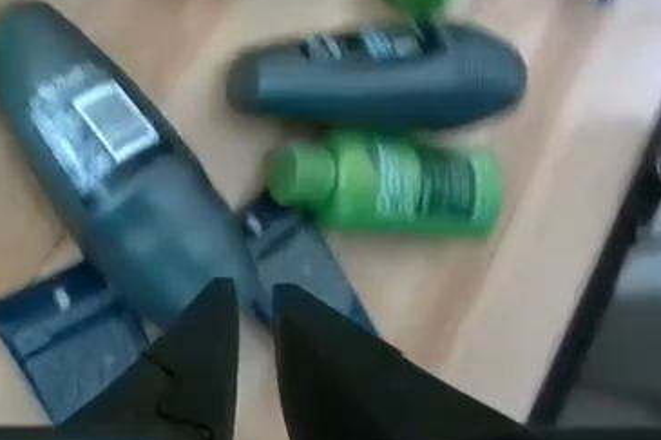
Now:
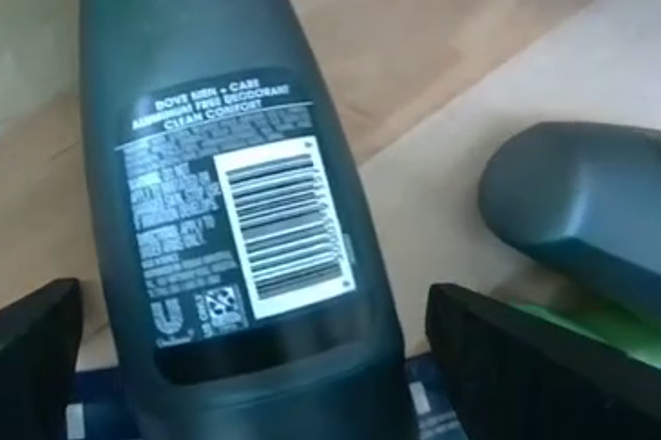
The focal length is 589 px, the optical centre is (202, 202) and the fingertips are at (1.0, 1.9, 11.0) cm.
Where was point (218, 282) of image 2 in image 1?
[94, 153]
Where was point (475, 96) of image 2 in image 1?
[205, 53]
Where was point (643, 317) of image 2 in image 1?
[341, 122]
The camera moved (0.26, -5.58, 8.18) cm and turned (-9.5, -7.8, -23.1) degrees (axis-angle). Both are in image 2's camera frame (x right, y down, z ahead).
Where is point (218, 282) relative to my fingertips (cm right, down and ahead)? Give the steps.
Same point in image 1: (94, 153)
Lens distortion: small
With the camera's turn undone = (94, 153) rotated by (9.5, 7.8, 23.1) degrees = (219, 33)
Shift in y = 33 - 282 = -249 px
Pixels from centre = 33 - 202 = -169 px
Depth = (focal length × move down - pixels from centre × move ahead) / shift = (589 × (-5.58) - (-169) × 8.18) / (-249) = (-3286.62 - (-1382.42)) / (-249) = -1904.2 / (-249) = 7.6 cm
Right of the camera = (x - centre x) × depth / focal length = (218 - 202) × 7.6 / 589 = 0.2 cm
Down from the camera = (y - centre y) × depth / focal length = (282 - 202) × 7.6 / 589 = 1.0 cm
Offset = (right, down, depth) - fingertips = (0.2, 1.0, 7.6) - (1.0, 1.9, 11.0) = (-0.8, -0.9, -3.4) cm
If I closed now, would that point be between the fingertips? no
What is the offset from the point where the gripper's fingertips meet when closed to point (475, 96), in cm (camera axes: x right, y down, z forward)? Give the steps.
Same point in image 1: (205, 53)
Lens distortion: small
With the camera's turn undone = (205, 53) rotated by (9.5, 7.8, 23.1) degrees = (370, -26)
Shift in y = -26 - 96 = -122 px
Pixels from centre = -26 - 202 = -228 px
Depth = (focal length × move down - pixels from centre × move ahead) / shift = (589 × (-5.58) - (-228) × 8.18) / (-122) = (-3286.62 - (-1865.04)) / (-122) = -1421.58 / (-122) = 11.7 cm
Right of the camera = (x - centre x) × depth / focal length = (475 - 202) × 11.7 / 589 = 5.4 cm
Down from the camera = (y - centre y) × depth / focal length = (96 - 202) × 11.7 / 589 = -2.1 cm
Offset = (right, down, depth) - fingertips = (5.4, -2.1, 11.7) - (1.0, 1.9, 11.0) = (4.4, -4.0, 0.7) cm
If I closed now, would that point be between the fingertips? no
